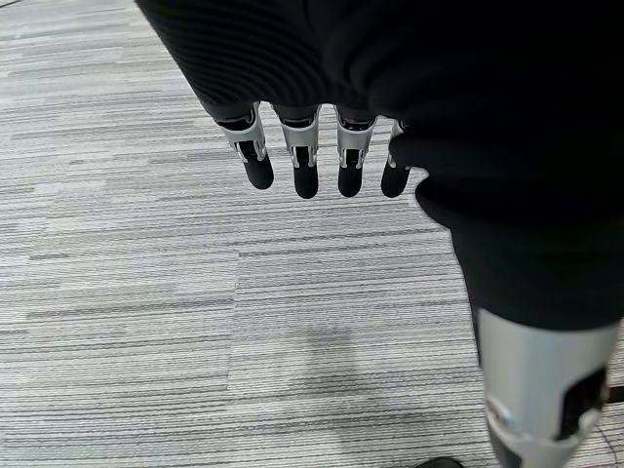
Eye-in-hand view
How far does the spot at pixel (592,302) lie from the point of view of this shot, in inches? 2.4 inches, roughly.
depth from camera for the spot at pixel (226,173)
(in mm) 703 millimetres or so.
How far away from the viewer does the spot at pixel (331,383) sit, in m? 0.503 metres, roughly.
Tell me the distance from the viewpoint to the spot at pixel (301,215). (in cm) About 65.0 centimetres.
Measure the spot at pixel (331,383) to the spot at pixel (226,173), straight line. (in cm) Looks like 50.6 centimetres.
